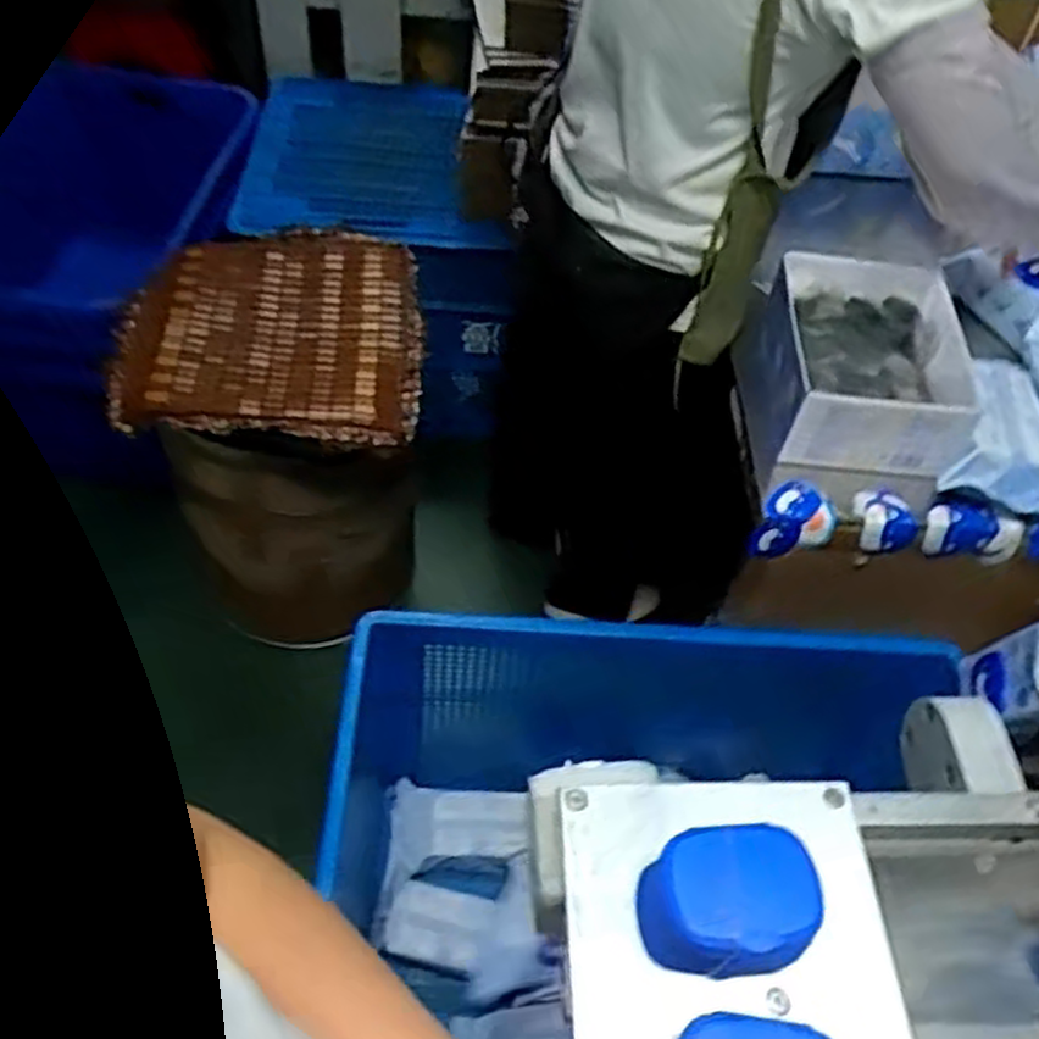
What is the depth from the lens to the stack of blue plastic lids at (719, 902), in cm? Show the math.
Edges: (635, 900), (823, 900)
True size across the line of sight ≈ 10.2 cm
Apparent size = 823 - 635 = 188 px
Focal length ≈ 950 px
Depth = focal length · true size / apparent size = 950 · 10.2 / 188 = 51.5 cm
